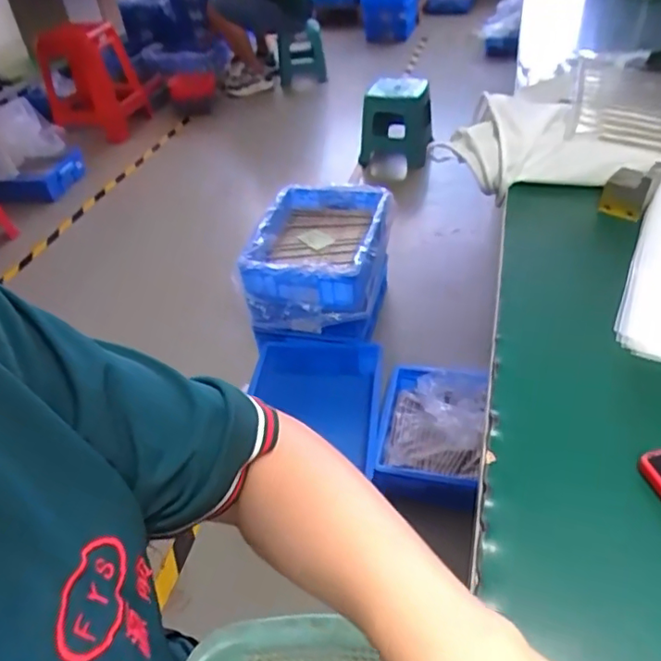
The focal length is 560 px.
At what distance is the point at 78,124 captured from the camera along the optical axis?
6.598 ft

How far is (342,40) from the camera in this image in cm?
223.0

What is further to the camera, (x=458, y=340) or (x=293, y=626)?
(x=458, y=340)

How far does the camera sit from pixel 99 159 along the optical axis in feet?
6.72

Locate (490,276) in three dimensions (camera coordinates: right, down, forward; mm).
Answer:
(460, -156, 1621)

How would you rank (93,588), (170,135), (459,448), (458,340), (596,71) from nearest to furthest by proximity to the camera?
(93,588), (596,71), (459,448), (458,340), (170,135)

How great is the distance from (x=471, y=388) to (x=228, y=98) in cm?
165.4

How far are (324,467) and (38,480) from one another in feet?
0.50

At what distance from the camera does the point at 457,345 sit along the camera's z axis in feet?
5.52

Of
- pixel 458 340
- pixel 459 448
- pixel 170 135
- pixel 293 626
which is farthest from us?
pixel 170 135

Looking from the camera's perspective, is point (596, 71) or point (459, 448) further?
point (459, 448)

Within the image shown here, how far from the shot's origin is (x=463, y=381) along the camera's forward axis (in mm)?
1231

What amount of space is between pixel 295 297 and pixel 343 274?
13.3 cm

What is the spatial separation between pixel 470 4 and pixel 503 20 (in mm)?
231

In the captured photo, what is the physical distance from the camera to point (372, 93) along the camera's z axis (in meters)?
1.83

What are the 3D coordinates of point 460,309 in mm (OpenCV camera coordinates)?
(387, -62, 1672)

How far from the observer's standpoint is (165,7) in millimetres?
2134

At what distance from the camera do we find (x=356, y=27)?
2262mm

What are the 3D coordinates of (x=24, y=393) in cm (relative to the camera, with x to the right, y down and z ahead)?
(-12.0, 2.5, 22.1)

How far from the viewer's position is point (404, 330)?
71.97 inches

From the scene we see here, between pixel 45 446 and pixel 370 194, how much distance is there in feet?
4.08

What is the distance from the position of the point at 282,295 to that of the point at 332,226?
0.852 ft

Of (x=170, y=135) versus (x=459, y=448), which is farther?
(x=170, y=135)
